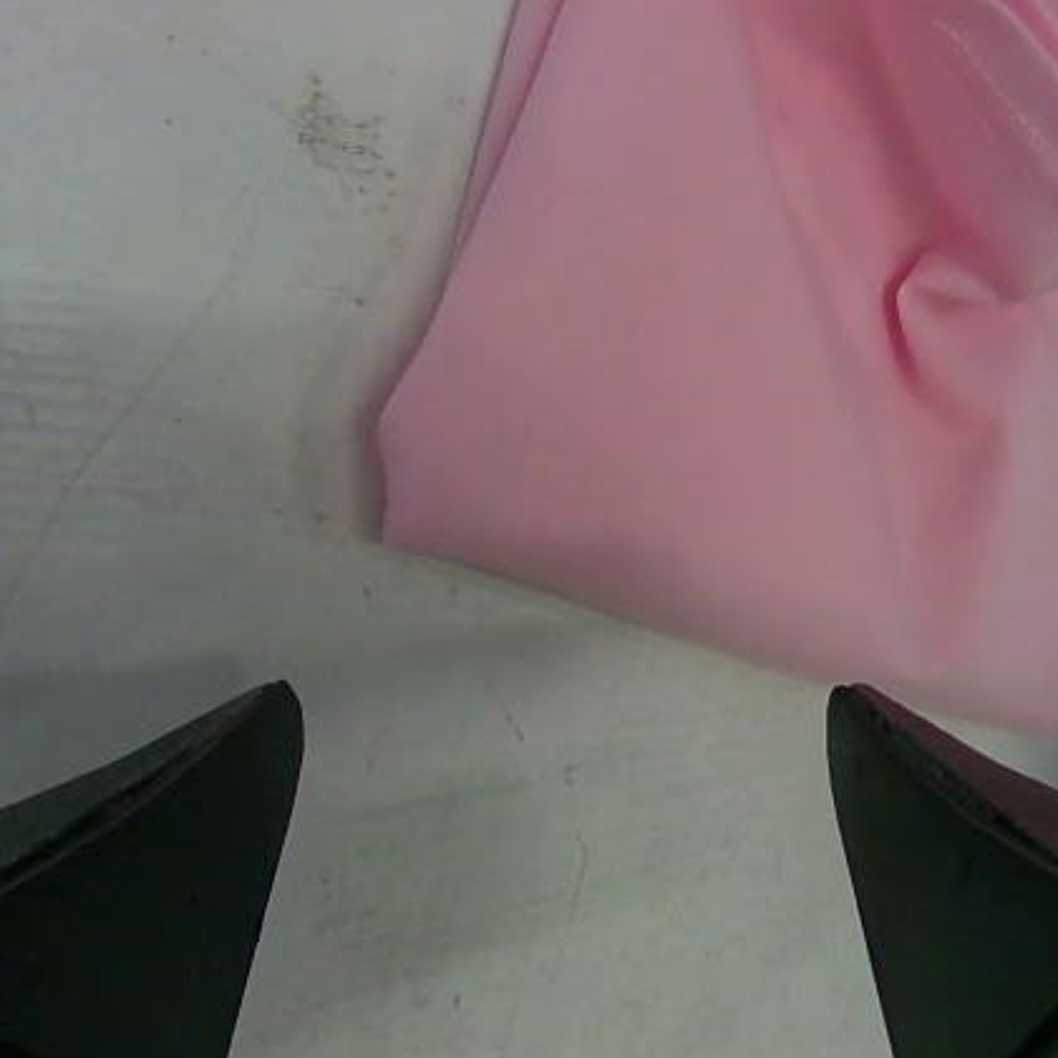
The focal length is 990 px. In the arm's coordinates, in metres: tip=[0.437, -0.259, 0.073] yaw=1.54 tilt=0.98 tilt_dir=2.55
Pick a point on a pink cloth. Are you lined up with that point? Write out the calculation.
Pink cloth: pixel (774, 376)
Spot straight below the gripper: (404, 654)
Error right in the picture ≈ 0.096 m
Error up in the picture ≈ 0.060 m
Picture right, in the arm's axes = (cos(yaw), sin(yaw)) = (cos(1.54), sin(1.54)) = (0.031, 1.000)
Picture up, in the arm's axes = (-sin(yaw), cos(yaw)) = (-1.000, 0.031)
Move = error right * picture right + error up * picture up = 0.096 * (0.031, 1.000) + 0.060 * (-1.000, 0.031) = (-0.057, 0.098) m
Target = tip + move = (0.437, -0.259) + (-0.057, 0.098) = (0.380, -0.161) m
Length of the move = sqrt((-0.057)^2 + 0.098^2) = 0.113 m
Lined up (within 0.02 m)? 0.113 >= 0.02, so no
